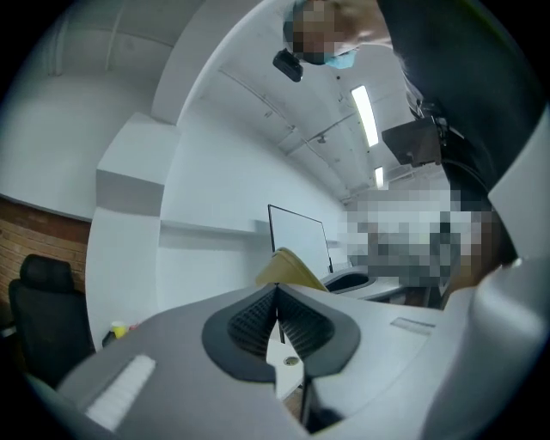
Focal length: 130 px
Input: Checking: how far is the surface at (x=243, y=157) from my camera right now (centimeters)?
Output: 143 cm.
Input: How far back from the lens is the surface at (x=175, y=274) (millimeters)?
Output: 752 mm, roughly.
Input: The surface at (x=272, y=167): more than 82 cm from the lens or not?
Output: yes
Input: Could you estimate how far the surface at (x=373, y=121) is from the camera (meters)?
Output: 1.43 m.
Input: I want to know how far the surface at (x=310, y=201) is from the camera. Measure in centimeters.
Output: Depth: 249 cm.
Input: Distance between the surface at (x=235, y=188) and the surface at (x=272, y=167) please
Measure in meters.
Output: It's about 0.86 m.
